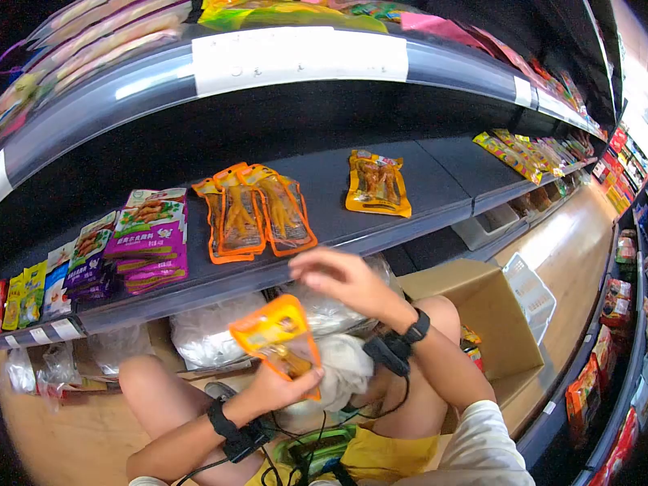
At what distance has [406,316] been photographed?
0.949ft

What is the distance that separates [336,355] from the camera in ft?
0.908

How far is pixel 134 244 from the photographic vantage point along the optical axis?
26.5 centimetres

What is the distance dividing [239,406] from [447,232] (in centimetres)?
84.3

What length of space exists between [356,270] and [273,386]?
0.171 m

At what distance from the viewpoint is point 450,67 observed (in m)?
0.203

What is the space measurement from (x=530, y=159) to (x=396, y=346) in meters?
0.927

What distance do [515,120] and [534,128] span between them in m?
0.247

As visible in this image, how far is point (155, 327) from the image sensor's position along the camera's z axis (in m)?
0.447

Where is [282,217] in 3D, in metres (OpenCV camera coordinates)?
(-0.067, -0.042, 0.406)

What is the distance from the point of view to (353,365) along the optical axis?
10.99 inches

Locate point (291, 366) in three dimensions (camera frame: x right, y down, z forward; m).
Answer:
(-0.039, 0.149, 0.273)

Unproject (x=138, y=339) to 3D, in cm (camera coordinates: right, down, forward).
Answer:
(-51.2, 27.2, 50.9)

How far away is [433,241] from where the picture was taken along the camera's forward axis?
0.823 meters

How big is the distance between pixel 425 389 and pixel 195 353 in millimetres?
489

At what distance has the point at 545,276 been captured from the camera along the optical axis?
3.124 feet

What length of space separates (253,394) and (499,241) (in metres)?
1.131

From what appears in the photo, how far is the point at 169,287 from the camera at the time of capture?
0.336 meters
